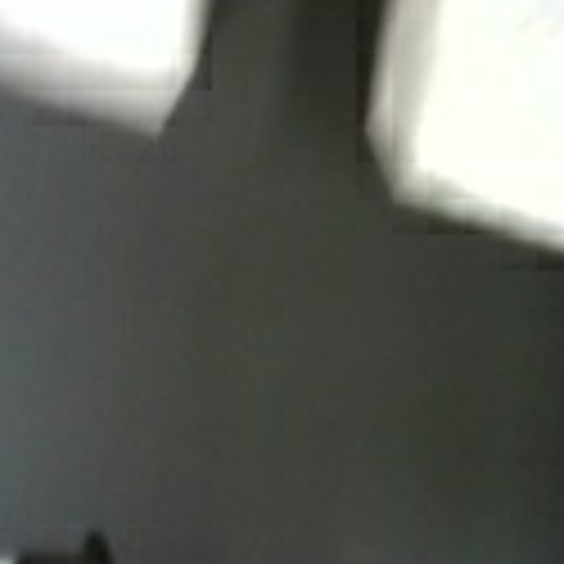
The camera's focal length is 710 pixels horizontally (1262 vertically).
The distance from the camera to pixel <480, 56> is 3.8 inches.
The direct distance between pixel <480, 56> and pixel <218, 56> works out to 1.9 inches.
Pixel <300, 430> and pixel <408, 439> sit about 0.8 inches from each other.
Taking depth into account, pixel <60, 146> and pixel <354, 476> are 2.5 inches apart.
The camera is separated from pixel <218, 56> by 4.9 inches.
